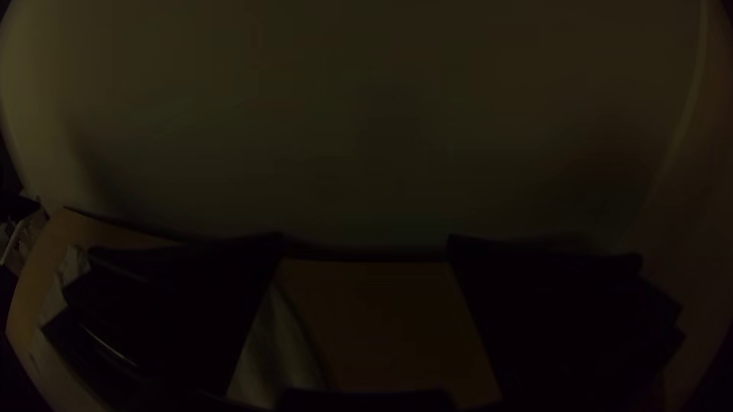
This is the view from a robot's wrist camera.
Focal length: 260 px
Input: Under 5in from the camera, the shirt at (279, 351)? True or false?
Output: false
Input: How far off is the surface at (459, 35) from whoever took this picture?
Output: 7.2in
Input: Which is nearer to us in this shot, the surface at (301, 305) or the surface at (443, 37)?
Output: the surface at (443, 37)
Input: Can you tell how far the surface at (578, 88) is from the camera?
Output: 7.8in
Input: Give the depth of the surface at (550, 46) relative to the camera.
Output: 7.0in
Input: what is distance of the surface at (242, 24) to the camera
Output: 7.0in
